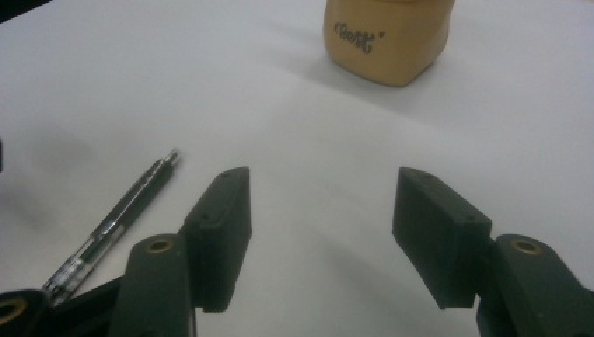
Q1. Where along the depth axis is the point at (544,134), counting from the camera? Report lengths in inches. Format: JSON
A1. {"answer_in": 6.8}

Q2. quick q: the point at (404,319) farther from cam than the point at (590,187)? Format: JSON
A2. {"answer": false}

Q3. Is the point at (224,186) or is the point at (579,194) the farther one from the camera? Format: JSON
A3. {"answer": "point at (579,194)"}

